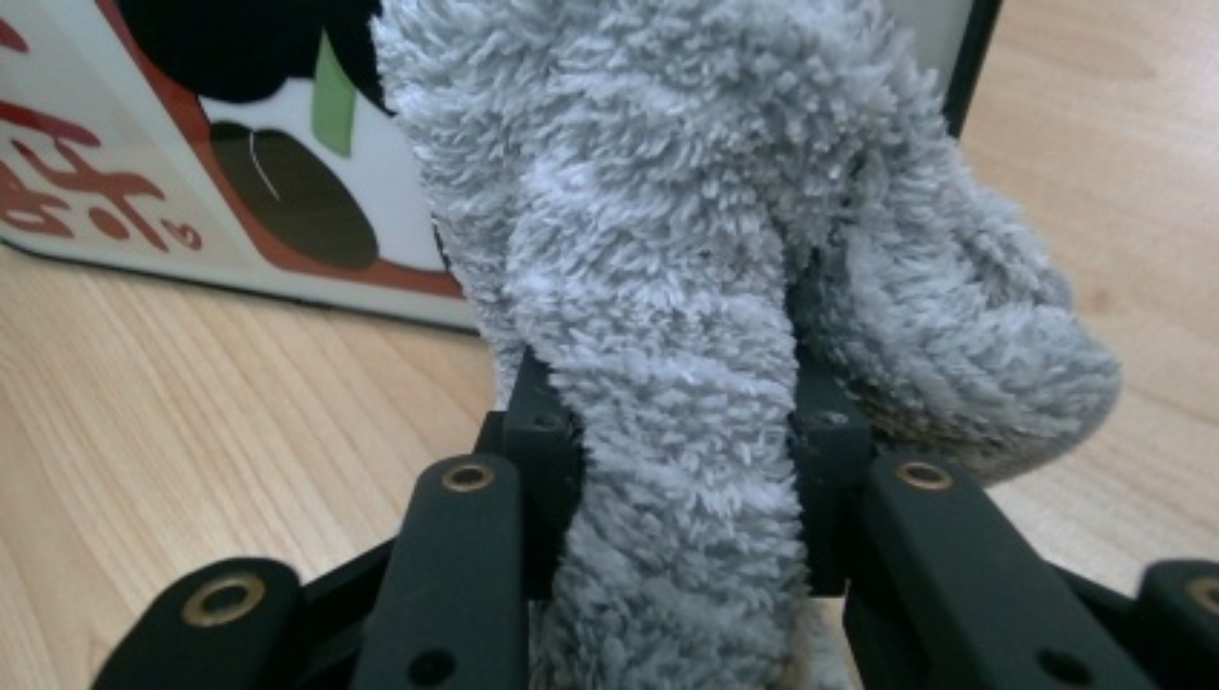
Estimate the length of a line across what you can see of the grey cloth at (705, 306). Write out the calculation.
Physical size ≈ 7.7 cm
Opposite edges: (496, 367), (1018, 217)
Size in pixels = √((1018 - 496)² + (367 - 217)²) = 543 px
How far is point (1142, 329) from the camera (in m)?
0.127
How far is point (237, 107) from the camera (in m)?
0.128
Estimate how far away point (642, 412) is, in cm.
7.6
